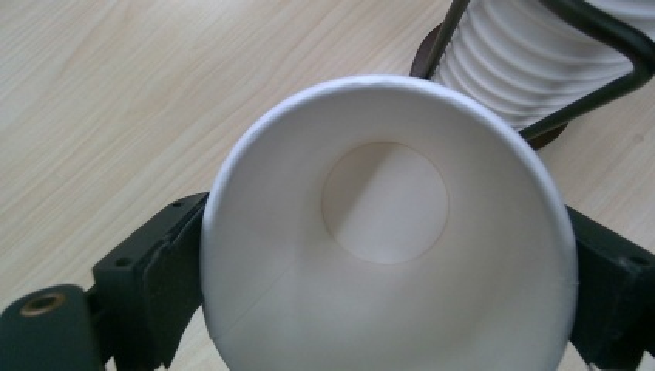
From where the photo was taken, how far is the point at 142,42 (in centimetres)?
24.9

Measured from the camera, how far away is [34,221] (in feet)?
0.73

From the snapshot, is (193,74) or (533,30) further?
(193,74)

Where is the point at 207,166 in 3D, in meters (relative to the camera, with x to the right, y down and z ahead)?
(-0.081, -0.013, 0.226)

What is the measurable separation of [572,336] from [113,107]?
0.913 feet

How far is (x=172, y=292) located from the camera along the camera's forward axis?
68 mm

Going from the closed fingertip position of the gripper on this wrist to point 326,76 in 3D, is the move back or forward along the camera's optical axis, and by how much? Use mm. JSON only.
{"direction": "forward", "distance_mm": 123}

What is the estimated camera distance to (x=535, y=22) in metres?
0.12

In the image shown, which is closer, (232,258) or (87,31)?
(232,258)

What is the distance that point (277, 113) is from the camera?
67 millimetres

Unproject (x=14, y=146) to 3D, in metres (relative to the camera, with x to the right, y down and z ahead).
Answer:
(-0.221, -0.028, 0.235)

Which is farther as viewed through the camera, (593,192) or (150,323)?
(593,192)

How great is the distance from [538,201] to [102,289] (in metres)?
0.08

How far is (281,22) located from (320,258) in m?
0.20

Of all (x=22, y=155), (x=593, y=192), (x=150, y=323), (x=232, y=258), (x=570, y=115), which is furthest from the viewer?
(x=22, y=155)

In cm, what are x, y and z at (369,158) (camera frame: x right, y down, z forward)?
(1.4, -0.9, 11.3)

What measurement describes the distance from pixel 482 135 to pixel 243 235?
6.0cm

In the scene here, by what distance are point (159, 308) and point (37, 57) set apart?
11.25 inches

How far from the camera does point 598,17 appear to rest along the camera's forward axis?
0.309ft

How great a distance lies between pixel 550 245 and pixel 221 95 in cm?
22.2

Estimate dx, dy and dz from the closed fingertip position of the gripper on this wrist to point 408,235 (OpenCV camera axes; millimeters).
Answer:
(20, 11, 8)

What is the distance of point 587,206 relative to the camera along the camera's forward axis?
8.28 inches

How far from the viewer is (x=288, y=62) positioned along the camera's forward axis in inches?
9.45

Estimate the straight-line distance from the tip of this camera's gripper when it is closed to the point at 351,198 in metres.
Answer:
0.008

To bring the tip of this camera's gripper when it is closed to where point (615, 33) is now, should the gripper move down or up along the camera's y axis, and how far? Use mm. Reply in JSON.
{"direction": "up", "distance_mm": 51}

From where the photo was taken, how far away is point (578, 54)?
4.76 inches

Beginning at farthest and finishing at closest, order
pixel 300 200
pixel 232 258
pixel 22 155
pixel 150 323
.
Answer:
pixel 22 155, pixel 300 200, pixel 232 258, pixel 150 323
